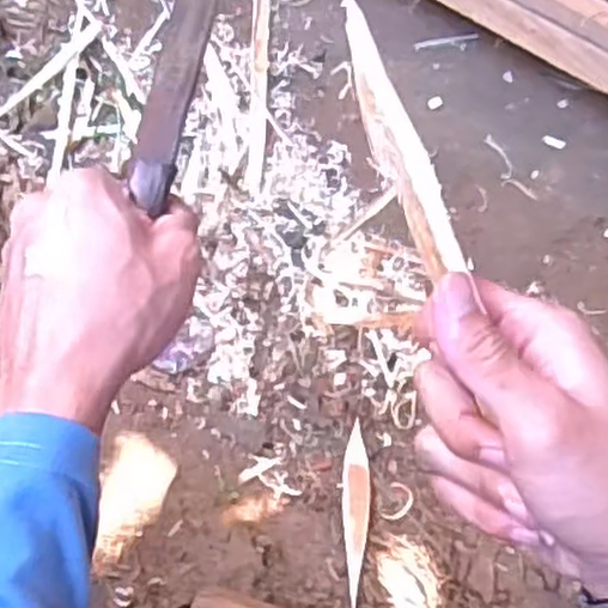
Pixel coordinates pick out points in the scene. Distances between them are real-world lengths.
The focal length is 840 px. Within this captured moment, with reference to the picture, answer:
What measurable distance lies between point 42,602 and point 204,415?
50.6 cm

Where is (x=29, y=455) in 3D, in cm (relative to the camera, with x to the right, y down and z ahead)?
(-10.0, 5.5, 30.7)

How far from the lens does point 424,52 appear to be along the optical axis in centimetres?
80.6

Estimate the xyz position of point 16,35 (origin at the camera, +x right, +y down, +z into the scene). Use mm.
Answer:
(-324, -302, 911)

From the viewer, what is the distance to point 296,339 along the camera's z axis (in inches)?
32.73

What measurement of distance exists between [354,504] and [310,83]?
41.2cm

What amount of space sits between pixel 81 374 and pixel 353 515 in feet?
1.676

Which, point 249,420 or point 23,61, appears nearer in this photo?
point 249,420

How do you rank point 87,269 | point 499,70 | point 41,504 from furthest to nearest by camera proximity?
point 499,70 > point 87,269 > point 41,504

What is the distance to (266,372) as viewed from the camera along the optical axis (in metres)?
0.824

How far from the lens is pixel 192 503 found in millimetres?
741

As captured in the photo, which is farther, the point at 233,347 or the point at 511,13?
the point at 233,347

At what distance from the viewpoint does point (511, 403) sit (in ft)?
0.981

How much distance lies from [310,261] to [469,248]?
156 mm

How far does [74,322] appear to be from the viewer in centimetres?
32.9

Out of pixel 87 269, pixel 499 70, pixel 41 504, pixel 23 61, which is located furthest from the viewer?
pixel 23 61

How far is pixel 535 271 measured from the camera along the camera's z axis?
2.656ft

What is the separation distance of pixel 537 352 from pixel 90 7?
74.9 centimetres

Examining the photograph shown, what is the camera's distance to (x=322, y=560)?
0.767 metres

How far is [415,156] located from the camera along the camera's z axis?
32.3cm

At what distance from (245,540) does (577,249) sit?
40.1 cm

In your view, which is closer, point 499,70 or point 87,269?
point 87,269

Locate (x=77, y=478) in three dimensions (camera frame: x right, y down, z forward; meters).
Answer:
(-0.084, 0.064, 0.315)
